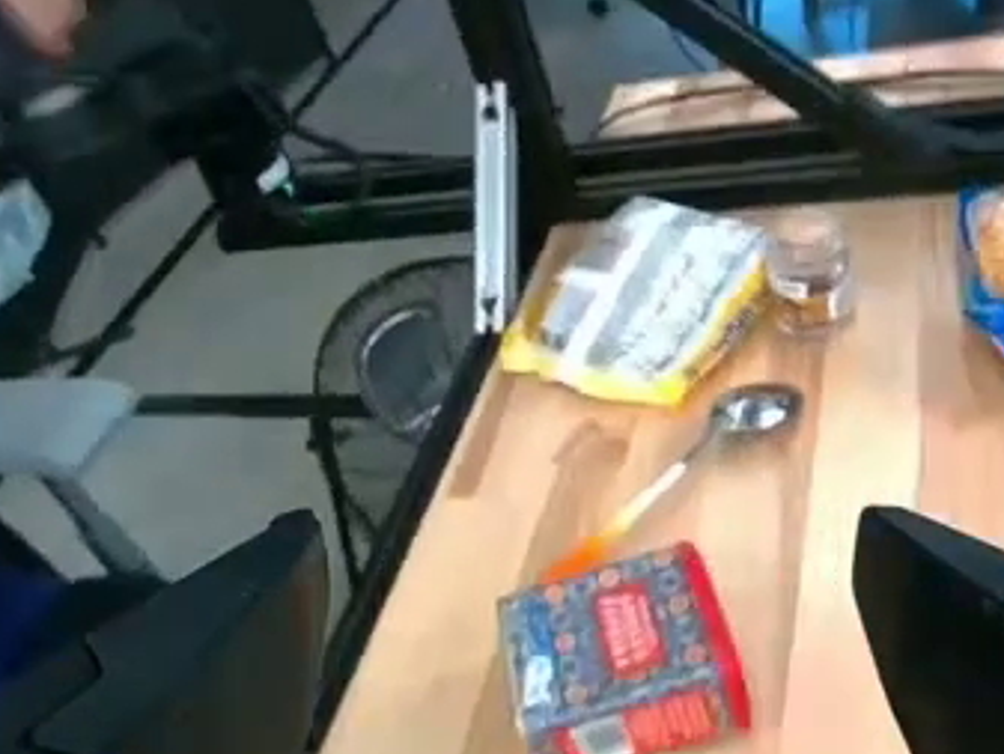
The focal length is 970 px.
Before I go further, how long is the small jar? roughly 0.060 meters
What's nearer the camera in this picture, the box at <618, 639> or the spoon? the box
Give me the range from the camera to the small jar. roughly 0.478 meters
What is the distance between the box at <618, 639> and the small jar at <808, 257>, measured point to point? roughly 0.226 meters
